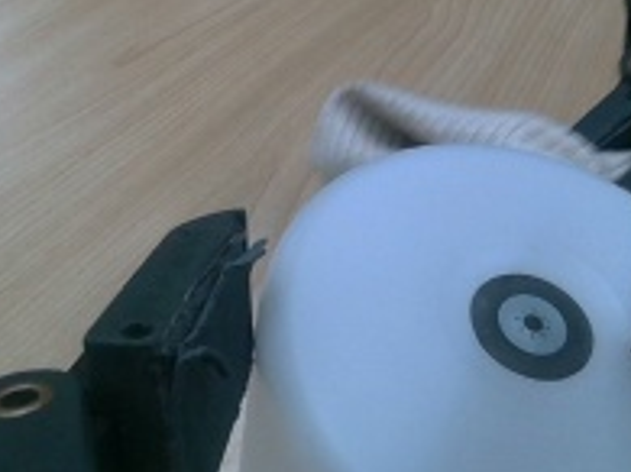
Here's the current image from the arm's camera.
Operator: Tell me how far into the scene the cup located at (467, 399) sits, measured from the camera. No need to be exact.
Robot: Around 8 centimetres.
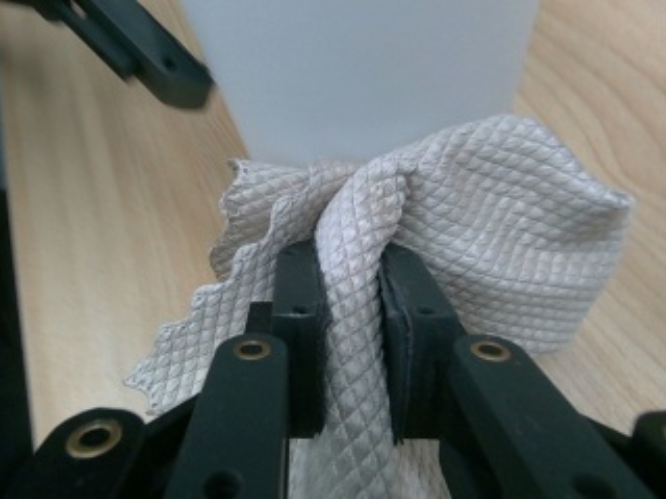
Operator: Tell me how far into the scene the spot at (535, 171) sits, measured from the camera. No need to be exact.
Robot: Around 10 centimetres.
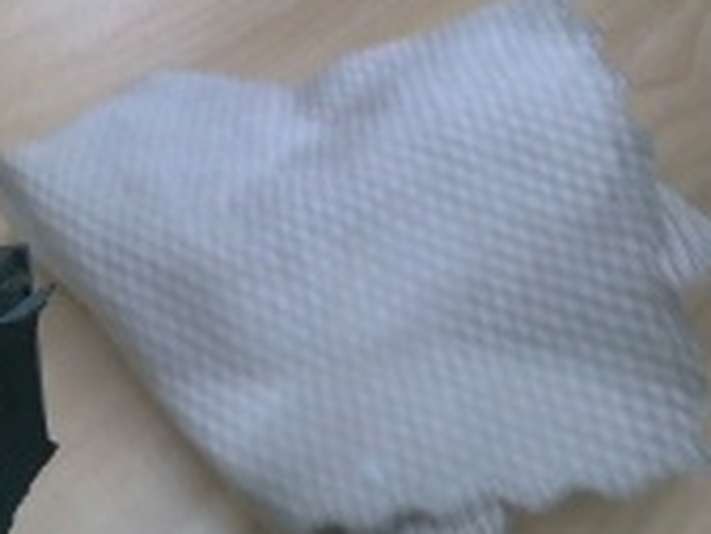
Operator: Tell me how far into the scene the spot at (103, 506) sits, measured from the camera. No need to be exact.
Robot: Around 17 centimetres.
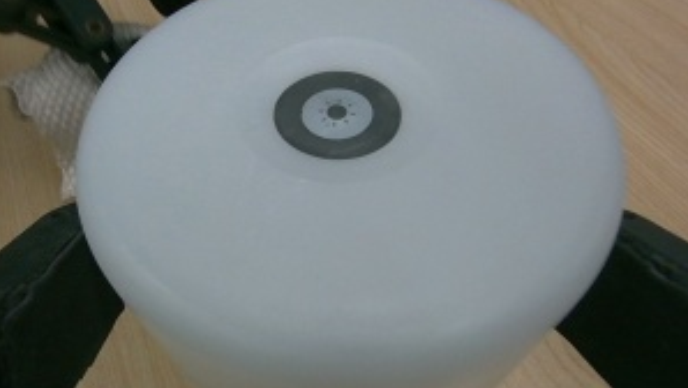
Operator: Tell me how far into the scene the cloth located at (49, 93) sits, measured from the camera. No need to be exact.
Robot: Around 15 centimetres.
